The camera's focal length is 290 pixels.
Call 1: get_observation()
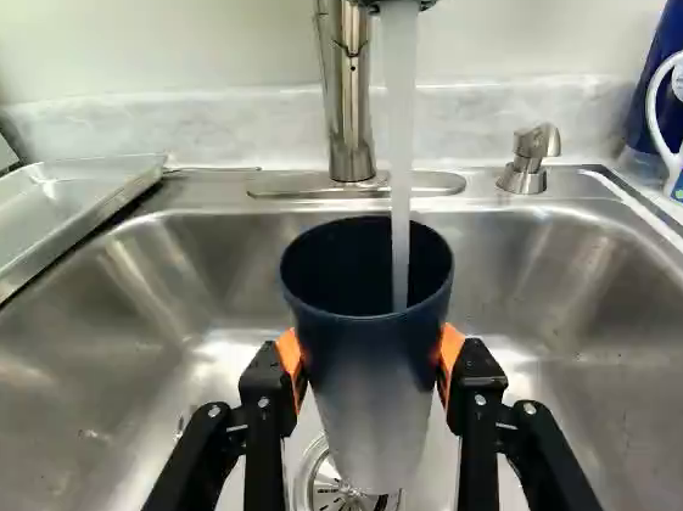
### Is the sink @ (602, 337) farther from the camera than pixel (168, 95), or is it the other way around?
Pixel (168, 95).

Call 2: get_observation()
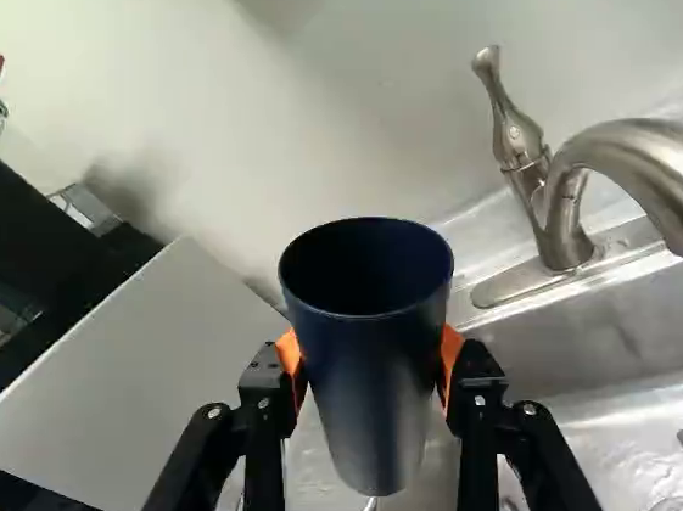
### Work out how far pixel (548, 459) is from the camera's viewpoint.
About 88 mm.

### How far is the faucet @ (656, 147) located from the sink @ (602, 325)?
About 286 mm.

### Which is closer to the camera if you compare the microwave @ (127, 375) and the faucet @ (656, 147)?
The faucet.

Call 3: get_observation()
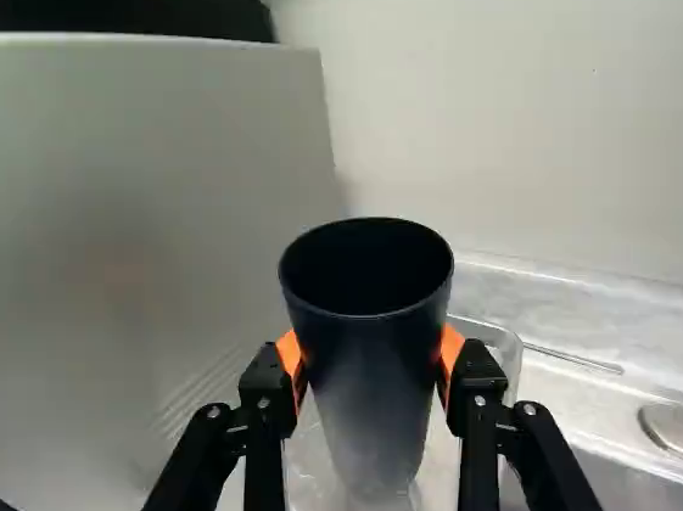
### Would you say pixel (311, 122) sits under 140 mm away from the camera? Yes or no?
No.

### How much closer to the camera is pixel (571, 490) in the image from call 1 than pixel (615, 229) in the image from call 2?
250 mm.

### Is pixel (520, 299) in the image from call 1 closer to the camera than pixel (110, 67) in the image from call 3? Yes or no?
No.

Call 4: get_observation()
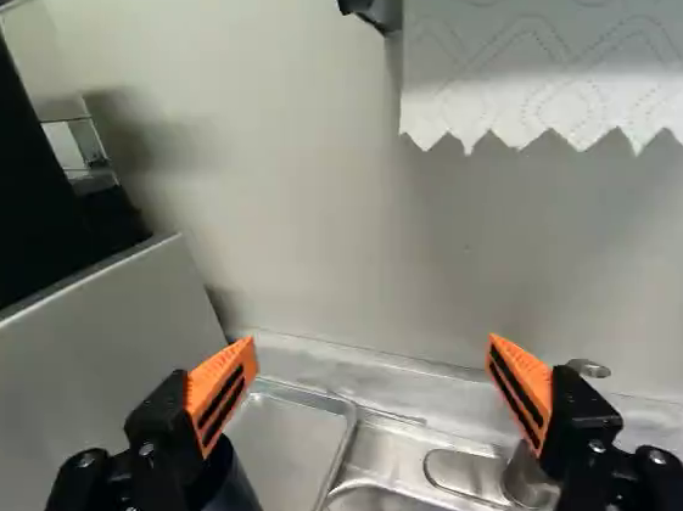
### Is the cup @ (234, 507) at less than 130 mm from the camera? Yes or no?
No.

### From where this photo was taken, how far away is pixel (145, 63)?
About 414 mm.

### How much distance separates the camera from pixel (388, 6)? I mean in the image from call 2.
About 344 mm.

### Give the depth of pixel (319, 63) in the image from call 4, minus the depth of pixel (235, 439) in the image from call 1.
219 mm.

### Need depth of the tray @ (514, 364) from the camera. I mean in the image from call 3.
About 299 mm.

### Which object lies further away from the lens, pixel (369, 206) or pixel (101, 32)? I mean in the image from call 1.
Pixel (101, 32).

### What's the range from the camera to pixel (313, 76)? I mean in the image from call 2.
About 402 mm.

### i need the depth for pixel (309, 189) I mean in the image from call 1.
About 349 mm.

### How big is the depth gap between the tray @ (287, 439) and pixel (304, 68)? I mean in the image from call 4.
About 125 mm.

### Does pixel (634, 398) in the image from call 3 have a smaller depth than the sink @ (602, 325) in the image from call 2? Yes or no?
Yes.

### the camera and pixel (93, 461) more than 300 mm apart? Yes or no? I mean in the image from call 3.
No.

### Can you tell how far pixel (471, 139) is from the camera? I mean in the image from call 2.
About 397 mm.

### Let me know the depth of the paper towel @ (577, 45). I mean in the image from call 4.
About 114 mm.

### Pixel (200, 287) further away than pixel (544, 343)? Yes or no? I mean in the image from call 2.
Yes.

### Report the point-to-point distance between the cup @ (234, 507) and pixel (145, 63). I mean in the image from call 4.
About 534 mm.

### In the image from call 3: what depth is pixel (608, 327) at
About 294 mm.

